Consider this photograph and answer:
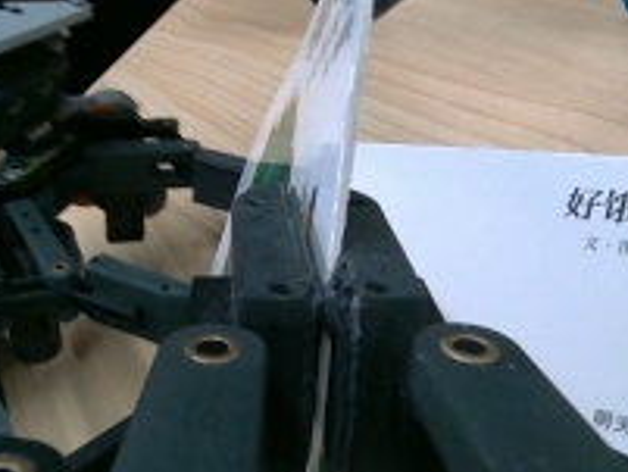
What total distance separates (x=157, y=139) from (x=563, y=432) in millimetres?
247

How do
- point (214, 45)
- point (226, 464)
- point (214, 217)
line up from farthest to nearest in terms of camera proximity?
point (214, 45) → point (214, 217) → point (226, 464)

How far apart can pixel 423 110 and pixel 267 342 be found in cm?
23.5

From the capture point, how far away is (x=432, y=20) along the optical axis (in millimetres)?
341

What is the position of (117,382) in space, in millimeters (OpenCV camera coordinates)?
(-90, 67, 305)

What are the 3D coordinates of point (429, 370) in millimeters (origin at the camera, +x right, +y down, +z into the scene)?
(12, 14, 73)

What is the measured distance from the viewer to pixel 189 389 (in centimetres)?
6.7

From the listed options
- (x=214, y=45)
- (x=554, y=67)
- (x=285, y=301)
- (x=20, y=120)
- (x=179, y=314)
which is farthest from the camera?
(x=214, y=45)

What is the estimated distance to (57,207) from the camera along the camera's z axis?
267mm

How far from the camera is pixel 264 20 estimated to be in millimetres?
446

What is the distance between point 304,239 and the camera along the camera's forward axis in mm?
106

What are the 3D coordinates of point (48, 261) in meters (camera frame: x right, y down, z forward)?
(-0.087, 0.008, 0.216)

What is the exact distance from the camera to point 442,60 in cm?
31.6

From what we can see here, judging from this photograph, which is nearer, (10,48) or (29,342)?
(10,48)

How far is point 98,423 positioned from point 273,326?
24.2 cm

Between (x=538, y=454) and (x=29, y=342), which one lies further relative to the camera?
(x=29, y=342)

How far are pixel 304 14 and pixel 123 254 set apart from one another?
0.187 meters

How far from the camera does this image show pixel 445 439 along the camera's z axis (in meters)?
0.067

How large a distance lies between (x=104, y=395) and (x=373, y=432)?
24.8 centimetres

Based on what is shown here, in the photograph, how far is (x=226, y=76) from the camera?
1.405 ft

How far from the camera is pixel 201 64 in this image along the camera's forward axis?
45.9cm

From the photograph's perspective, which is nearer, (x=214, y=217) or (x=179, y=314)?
(x=179, y=314)
